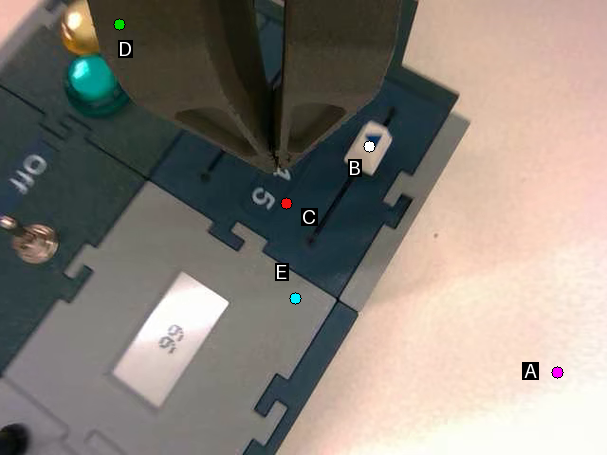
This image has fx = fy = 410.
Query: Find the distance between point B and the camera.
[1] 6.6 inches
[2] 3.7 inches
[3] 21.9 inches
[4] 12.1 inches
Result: [1]
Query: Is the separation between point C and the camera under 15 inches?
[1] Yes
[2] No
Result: [1]
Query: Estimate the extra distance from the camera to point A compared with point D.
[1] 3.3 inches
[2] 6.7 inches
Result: [2]
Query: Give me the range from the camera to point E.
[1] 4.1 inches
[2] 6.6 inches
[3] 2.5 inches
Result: [2]
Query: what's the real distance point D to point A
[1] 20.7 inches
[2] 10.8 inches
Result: [2]
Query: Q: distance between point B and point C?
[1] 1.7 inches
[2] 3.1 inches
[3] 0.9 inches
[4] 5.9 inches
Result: [1]
